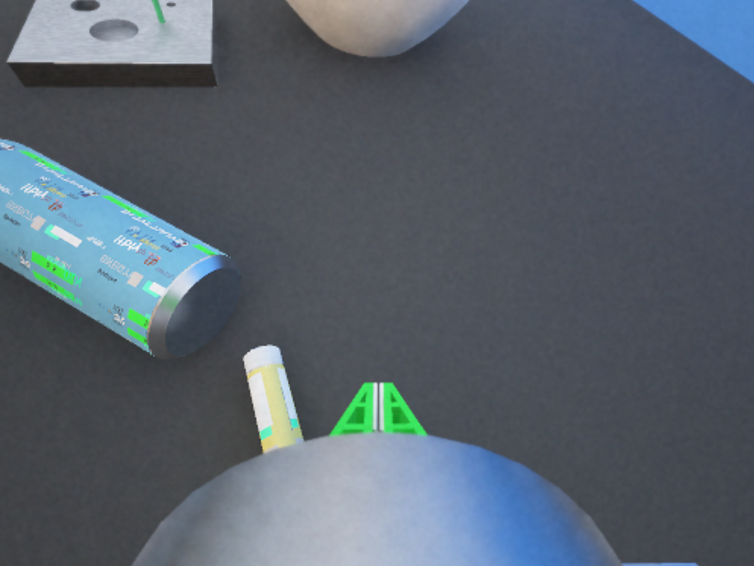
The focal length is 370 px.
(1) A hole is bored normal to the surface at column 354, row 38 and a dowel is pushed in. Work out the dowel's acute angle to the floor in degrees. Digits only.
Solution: 41
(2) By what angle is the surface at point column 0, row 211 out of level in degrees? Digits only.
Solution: 28
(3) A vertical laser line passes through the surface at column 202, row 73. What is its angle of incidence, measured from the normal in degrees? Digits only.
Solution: 90
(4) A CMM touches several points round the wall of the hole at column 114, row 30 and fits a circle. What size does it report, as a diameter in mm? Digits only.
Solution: 33
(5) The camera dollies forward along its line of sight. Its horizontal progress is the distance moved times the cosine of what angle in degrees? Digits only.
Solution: 58
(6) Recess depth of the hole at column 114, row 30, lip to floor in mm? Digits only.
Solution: 5
